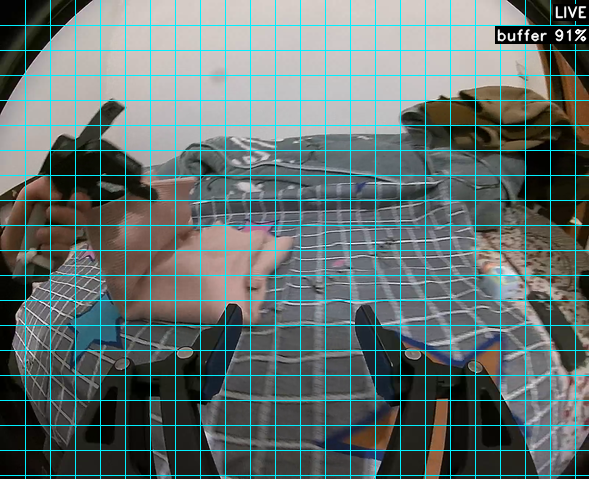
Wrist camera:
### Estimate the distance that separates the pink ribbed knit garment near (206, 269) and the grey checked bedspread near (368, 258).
23.6 cm

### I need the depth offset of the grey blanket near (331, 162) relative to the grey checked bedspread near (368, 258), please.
16.4 cm

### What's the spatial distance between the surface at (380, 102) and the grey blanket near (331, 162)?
47.6 cm

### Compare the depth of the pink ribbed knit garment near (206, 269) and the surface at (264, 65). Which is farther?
the surface at (264, 65)

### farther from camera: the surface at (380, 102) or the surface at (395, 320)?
the surface at (380, 102)

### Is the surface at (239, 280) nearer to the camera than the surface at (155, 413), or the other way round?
the surface at (155, 413)

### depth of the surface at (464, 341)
16.1 cm

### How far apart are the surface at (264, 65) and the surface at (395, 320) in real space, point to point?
97.9 cm

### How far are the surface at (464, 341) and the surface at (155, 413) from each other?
29.4 cm

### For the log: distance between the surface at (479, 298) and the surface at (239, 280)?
31.1 cm

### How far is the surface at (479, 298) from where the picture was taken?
21.4 cm

